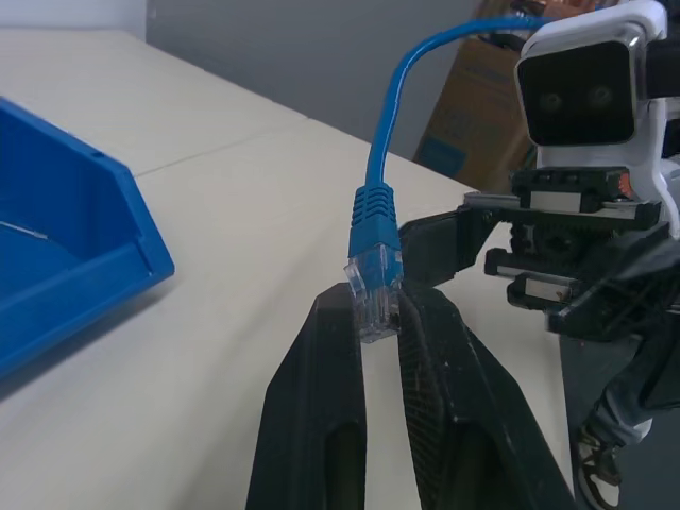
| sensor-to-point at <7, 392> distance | 7.0 in |
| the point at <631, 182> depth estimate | 6.0 in |
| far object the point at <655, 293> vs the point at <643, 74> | the point at <655, 293> |
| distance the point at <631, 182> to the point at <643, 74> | 1.5 in |
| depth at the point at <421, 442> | 2.7 in |
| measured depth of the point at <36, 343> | 6.7 in |
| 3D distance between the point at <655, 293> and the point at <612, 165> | 2.0 in |
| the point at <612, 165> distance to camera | 6.0 in |
